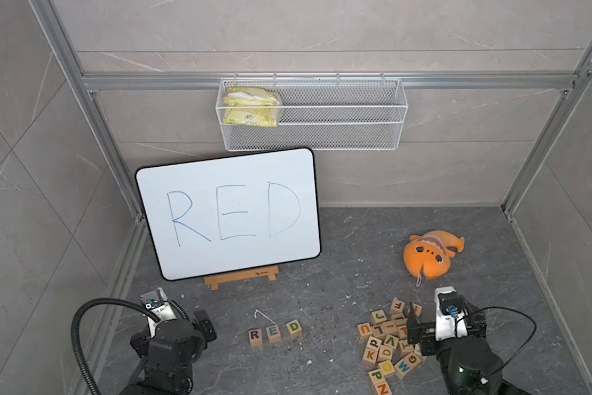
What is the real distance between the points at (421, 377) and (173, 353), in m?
0.583
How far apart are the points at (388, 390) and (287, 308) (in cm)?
31.8
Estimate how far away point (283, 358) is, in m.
0.924
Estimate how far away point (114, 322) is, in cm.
100.5
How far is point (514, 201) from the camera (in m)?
1.229
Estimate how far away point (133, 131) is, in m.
1.071
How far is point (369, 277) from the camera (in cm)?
107.1
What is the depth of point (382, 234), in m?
1.166
